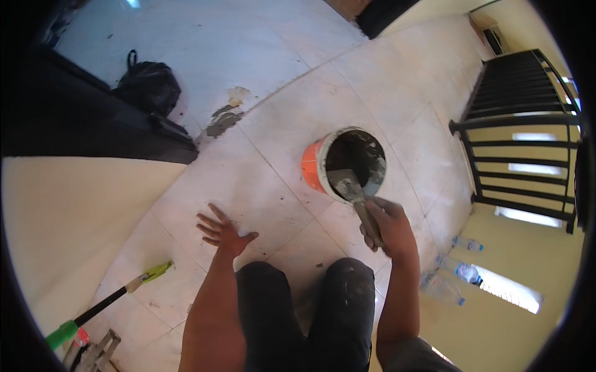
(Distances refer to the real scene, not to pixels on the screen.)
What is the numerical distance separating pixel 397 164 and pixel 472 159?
598mm

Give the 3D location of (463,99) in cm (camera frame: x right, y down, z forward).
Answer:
(106.7, -54.2, 78.7)

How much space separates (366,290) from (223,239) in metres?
0.447

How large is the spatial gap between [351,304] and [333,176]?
368mm

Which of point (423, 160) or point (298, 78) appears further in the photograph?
point (423, 160)

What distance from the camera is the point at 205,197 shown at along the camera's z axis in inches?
20.62

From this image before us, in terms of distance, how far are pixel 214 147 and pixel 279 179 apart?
0.217 metres

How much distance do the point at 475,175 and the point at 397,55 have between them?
81.0 cm

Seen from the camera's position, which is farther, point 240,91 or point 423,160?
point 423,160

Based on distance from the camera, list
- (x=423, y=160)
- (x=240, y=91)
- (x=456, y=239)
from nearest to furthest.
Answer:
(x=240, y=91) → (x=423, y=160) → (x=456, y=239)

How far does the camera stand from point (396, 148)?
672mm

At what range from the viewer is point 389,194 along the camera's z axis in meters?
0.663

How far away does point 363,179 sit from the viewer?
0.531 meters

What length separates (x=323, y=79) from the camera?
57.9cm

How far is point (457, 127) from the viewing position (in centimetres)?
70.9

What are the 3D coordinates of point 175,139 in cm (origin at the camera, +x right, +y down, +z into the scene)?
(-25.1, -9.2, 33.3)

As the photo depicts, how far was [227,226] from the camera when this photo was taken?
0.524 meters

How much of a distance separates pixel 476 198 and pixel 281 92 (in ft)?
4.227

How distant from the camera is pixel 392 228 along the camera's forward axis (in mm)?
299

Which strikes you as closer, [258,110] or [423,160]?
[258,110]

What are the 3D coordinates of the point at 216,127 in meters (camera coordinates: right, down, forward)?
(-0.233, -0.163, 0.506)

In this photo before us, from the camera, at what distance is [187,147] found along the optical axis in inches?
16.18

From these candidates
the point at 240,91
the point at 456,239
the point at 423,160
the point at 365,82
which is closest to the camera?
the point at 240,91
